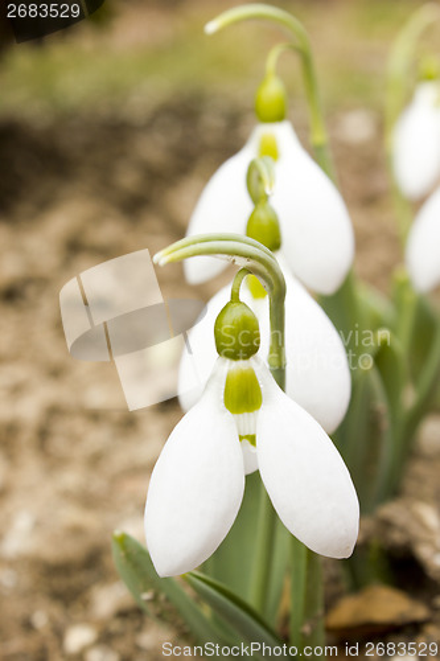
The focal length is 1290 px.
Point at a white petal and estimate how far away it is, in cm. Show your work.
Position in the image: (196, 487)
Edge pixels: (172, 574), (222, 360)
Apparent size = √((222 − 172)² + (574 − 360)²) = 220 px
Physical size ≈ 2.5 cm
Depth = focal length × physical size ÷ apparent size = 1290 × 2.5 ÷ 220 = 14.7 cm
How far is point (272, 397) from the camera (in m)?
0.149
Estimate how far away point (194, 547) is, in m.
0.148
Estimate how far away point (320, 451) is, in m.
0.146
